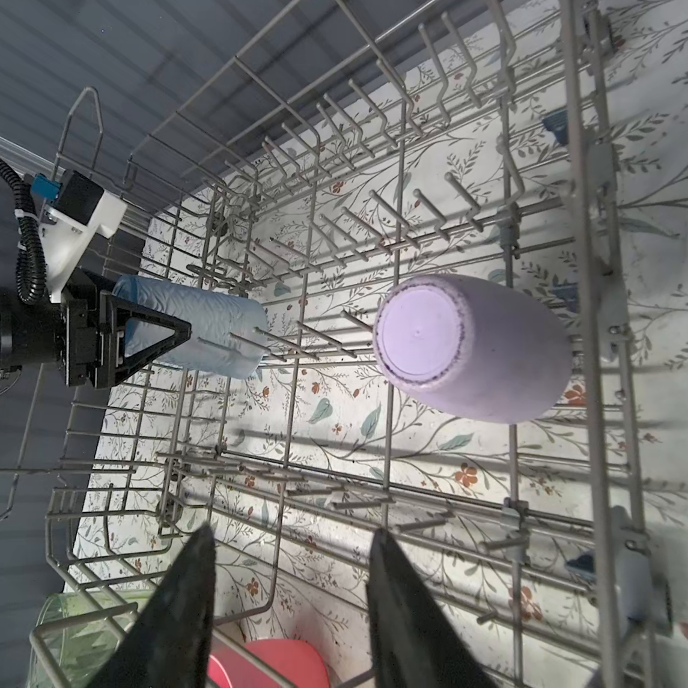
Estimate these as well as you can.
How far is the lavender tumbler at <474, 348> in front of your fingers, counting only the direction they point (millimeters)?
About 85 mm

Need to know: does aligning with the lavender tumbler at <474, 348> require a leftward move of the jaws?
No

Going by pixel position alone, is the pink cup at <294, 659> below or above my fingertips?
Below

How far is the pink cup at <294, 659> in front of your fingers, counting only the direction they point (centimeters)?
About 11.1 cm

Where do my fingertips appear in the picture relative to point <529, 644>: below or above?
Above

